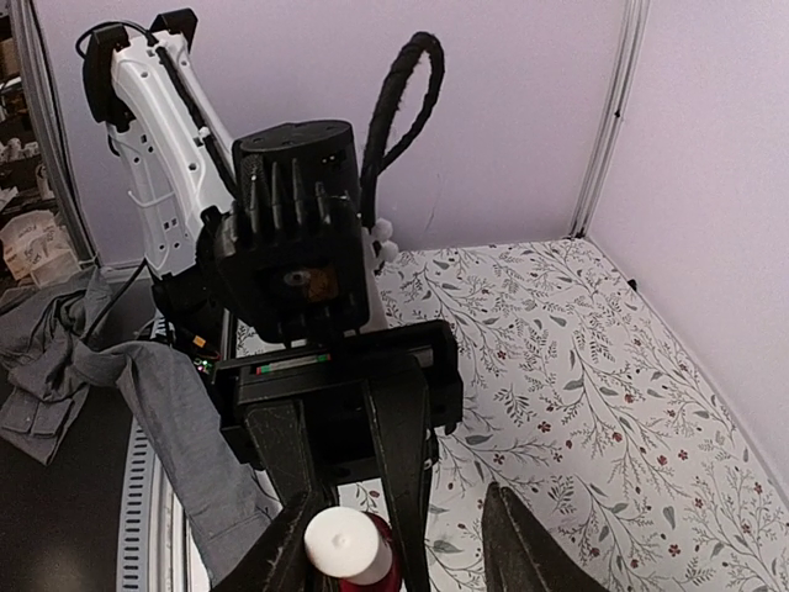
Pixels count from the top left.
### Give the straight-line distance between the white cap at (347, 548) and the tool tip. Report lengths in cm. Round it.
3 centimeters.

